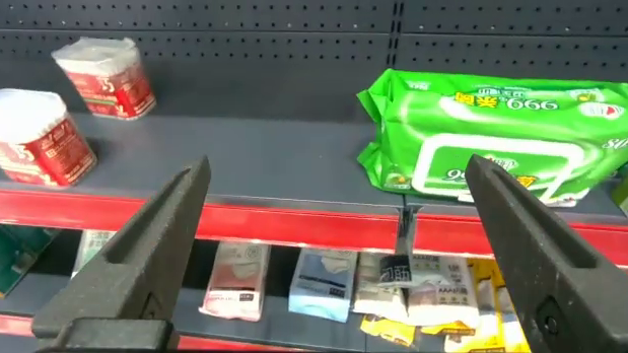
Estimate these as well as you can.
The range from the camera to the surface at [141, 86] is 40.1 centimeters.
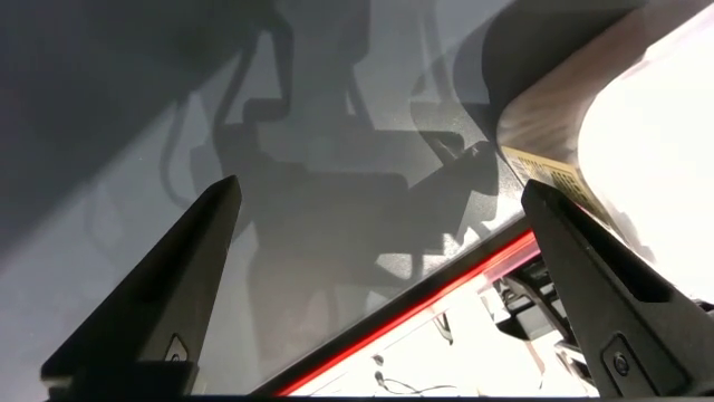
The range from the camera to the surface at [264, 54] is 15.4 centimeters.
